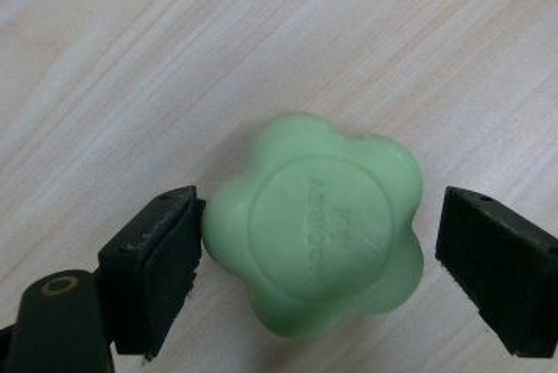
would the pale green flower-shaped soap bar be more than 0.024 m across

yes

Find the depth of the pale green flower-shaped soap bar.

approximately 0.090 m

